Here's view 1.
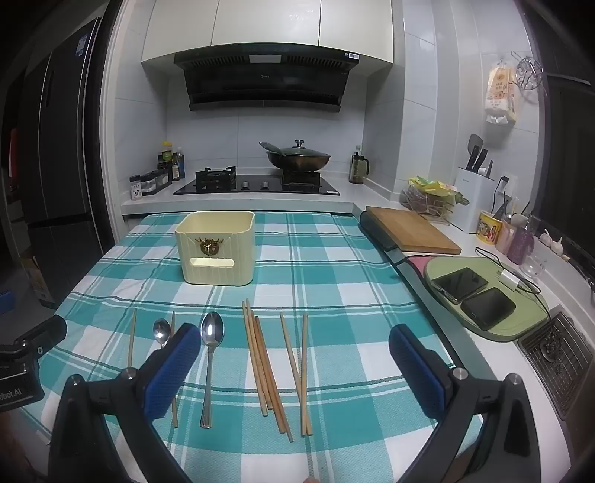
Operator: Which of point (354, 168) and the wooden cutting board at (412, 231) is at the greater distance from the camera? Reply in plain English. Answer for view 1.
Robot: Depth comparison of point (354, 168) and the wooden cutting board at (412, 231): the farther is point (354, 168).
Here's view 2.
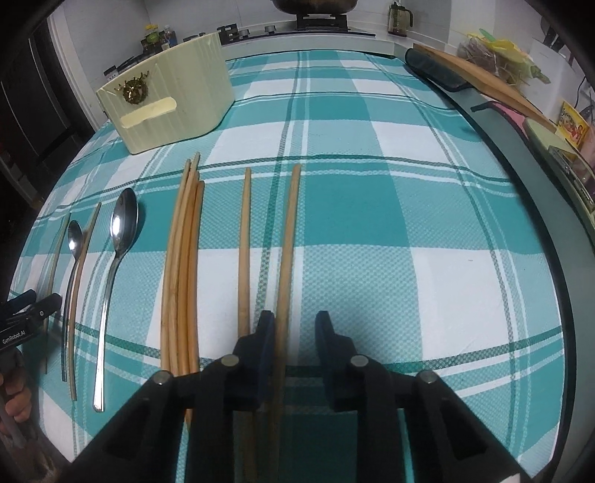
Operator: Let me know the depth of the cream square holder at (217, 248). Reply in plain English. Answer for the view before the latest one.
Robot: Looking through the camera, the cream square holder at (217, 248) is about 0.431 m away.
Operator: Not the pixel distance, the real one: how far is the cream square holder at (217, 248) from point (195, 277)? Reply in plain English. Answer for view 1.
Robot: The straight-line distance between the cream square holder at (217, 248) and point (195, 277) is 0.096 m.
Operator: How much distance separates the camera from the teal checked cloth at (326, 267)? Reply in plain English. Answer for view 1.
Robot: The teal checked cloth at (326, 267) is at a depth of 0.562 m.
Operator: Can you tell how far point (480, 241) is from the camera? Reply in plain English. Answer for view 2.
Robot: By my estimate, point (480, 241) is 0.138 m from the camera.
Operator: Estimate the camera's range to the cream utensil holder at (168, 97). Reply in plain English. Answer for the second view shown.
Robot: The camera is separated from the cream utensil holder at (168, 97) by 0.183 m.
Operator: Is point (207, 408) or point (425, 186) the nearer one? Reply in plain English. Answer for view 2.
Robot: Depth-wise, of point (207, 408) and point (425, 186), the nearer is point (207, 408).
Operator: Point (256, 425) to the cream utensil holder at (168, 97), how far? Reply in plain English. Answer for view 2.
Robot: The distance of point (256, 425) from the cream utensil holder at (168, 97) is about 0.314 m.
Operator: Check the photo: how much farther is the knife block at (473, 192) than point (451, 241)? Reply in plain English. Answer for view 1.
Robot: The additional distance from the camera to the knife block at (473, 192), beyond point (451, 241), is 0.086 m.
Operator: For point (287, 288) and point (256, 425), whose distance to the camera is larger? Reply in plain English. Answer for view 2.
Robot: Of point (287, 288) and point (256, 425), the more distant from the viewpoint is point (287, 288).
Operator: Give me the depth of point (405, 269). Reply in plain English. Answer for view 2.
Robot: The depth of point (405, 269) is 0.135 m.
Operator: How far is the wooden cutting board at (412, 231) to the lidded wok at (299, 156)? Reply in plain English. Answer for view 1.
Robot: The direct distance between the wooden cutting board at (412, 231) and the lidded wok at (299, 156) works out to 0.606 m.
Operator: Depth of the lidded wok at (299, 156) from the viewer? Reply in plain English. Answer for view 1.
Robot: The camera depth at the lidded wok at (299, 156) is 0.956 m.
